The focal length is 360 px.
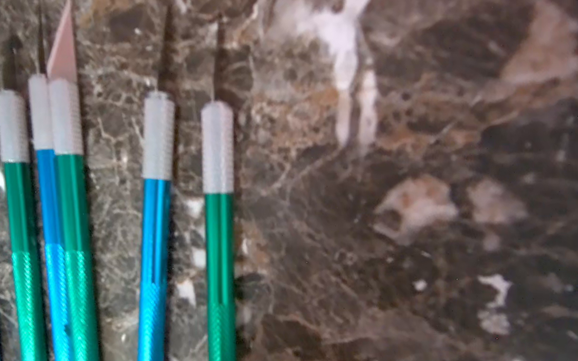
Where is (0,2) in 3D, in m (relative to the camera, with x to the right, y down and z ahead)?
(-0.097, -0.056, 0.117)

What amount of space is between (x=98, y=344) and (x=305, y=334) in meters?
0.07

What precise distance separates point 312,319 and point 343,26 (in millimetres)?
66

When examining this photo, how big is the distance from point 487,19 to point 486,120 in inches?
0.75

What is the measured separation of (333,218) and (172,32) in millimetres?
65

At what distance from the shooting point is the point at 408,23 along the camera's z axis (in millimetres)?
88

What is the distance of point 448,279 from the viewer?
8.4cm

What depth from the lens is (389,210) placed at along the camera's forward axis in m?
0.09

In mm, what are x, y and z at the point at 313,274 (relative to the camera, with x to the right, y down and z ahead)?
(6, 23, 90)

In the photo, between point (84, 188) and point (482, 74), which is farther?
point (84, 188)

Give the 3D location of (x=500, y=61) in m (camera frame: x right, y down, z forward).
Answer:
(0.042, -0.022, 0.084)

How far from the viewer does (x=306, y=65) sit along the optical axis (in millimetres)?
93

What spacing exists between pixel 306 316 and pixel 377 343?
1.8 centimetres

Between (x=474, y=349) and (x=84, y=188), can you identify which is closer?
(x=474, y=349)

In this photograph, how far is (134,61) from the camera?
0.10 meters

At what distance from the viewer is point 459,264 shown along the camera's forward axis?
0.08m

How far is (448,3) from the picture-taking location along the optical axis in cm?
8.7

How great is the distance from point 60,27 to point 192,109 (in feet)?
0.16

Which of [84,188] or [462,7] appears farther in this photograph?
[84,188]

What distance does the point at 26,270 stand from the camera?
0.346ft

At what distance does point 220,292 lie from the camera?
0.295 feet
